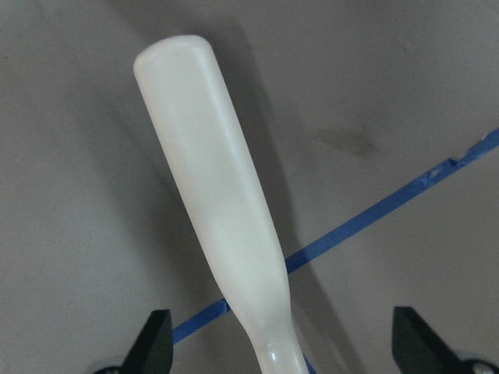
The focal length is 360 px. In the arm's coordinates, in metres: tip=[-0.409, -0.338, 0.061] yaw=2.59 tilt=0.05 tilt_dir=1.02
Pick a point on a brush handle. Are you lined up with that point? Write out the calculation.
Brush handle: pixel (218, 211)
Where the gripper would land: (276, 295)
Offset right in the image ≈ -0.027 m
Offset up in the image ≈ 0.044 m
Image right, in the arm's axes = (cos(yaw), sin(yaw)) = (cos(2.59), sin(2.59)) = (-0.852, 0.524)
Image up, in the arm's axes = (-sin(yaw), cos(yaw)) = (-0.524, -0.852)
Move = offset right * image right + offset up * image up = -0.027 * (-0.852, 0.524) + 0.044 * (-0.524, -0.852) = (0.000, -0.052) m
Target = tip + move = (-0.409, -0.338) + (0.000, -0.052) = (-0.409, -0.390) m
Distance to move = sqrt(0.000^2 + (-0.052)^2) = 0.052 m
Lined up (within 0.02 m)? 0.052 >= 0.02, so no
